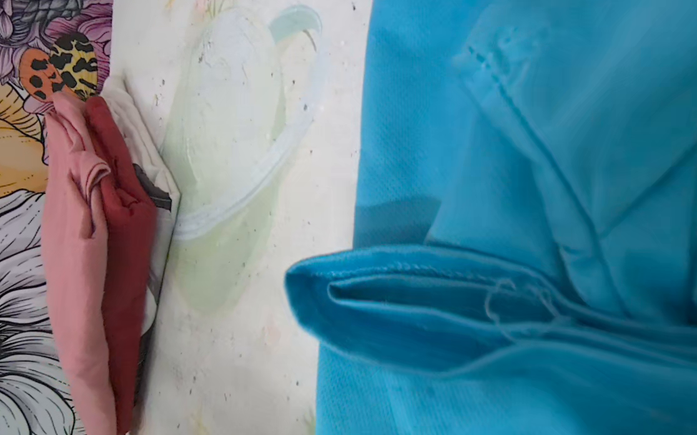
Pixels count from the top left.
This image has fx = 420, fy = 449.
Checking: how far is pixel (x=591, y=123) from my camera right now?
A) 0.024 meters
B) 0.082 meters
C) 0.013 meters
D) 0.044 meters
B

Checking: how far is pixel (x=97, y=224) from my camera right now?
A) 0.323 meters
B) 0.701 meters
A

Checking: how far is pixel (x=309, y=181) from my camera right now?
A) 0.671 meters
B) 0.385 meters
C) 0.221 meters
C

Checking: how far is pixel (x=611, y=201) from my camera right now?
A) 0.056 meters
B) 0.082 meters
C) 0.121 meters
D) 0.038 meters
B

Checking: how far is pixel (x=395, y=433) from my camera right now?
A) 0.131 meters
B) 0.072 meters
A

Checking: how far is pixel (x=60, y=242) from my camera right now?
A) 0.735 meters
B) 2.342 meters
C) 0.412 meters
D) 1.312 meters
C

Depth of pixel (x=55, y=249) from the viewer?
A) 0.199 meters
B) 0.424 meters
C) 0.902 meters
B

